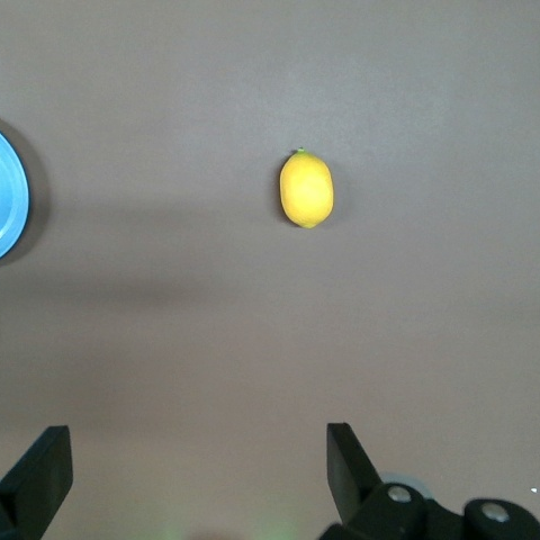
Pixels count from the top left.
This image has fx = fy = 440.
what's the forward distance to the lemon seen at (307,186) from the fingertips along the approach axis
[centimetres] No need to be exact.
34 centimetres

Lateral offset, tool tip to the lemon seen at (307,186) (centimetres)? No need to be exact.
right: 10 centimetres

